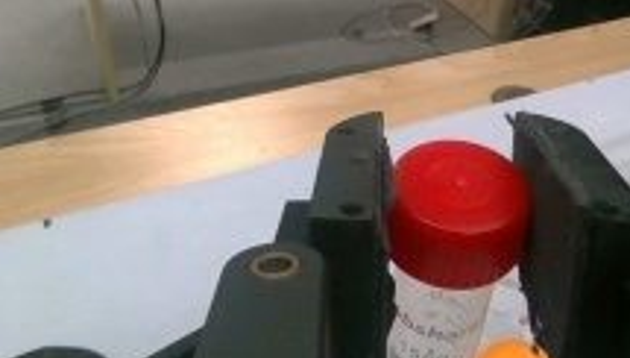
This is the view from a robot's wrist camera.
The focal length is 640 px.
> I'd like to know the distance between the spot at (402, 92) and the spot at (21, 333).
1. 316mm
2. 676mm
1. 316mm
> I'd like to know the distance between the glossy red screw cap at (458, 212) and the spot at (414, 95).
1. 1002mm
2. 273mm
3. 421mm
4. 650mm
3. 421mm
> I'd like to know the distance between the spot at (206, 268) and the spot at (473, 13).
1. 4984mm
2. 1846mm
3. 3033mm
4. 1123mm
2. 1846mm
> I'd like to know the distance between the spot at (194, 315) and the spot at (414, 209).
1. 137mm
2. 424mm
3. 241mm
3. 241mm
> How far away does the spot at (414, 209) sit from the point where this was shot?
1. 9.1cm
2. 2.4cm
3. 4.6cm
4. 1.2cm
1. 9.1cm
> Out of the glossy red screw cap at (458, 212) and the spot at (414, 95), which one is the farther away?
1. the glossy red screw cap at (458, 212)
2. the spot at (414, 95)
2. the spot at (414, 95)
